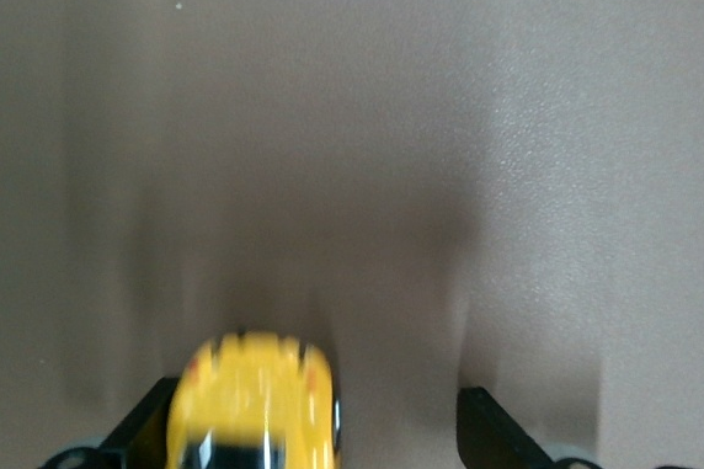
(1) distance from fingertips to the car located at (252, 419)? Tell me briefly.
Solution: approx 5.0 centimetres
